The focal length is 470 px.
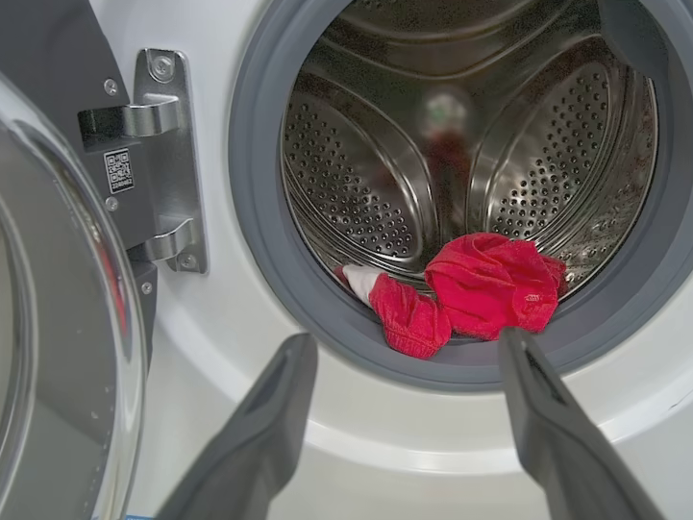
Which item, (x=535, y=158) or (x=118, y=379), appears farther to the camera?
(x=535, y=158)

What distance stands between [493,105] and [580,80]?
0.104 meters

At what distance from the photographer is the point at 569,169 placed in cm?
57.1

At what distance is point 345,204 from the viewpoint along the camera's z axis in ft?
2.062

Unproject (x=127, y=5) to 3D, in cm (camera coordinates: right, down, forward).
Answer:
(-10.9, -12.7, 25.1)

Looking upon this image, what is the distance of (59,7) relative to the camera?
19.6 centimetres

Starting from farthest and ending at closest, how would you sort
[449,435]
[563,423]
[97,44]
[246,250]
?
[449,435] → [246,250] → [97,44] → [563,423]

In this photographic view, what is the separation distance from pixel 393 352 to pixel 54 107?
0.256m

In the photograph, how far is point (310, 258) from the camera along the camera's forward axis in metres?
0.358

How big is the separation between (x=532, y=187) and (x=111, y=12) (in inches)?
19.33

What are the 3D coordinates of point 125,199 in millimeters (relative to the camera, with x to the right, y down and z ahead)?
(-110, -30, 258)

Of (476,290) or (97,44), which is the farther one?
(476,290)

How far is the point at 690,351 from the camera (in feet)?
1.073

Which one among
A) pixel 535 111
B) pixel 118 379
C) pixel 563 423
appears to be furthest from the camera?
pixel 535 111

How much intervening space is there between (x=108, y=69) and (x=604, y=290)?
13.46 inches

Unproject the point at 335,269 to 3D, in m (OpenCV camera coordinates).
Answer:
(-0.008, 0.009, 0.410)

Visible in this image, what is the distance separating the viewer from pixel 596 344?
0.333 m

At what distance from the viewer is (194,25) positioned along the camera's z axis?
10.27 inches

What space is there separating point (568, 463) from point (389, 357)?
299 mm

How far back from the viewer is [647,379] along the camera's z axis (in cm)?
34.3

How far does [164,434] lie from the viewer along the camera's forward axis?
0.382 meters

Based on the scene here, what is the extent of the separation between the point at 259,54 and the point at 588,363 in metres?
0.312

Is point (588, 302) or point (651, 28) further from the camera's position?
point (588, 302)
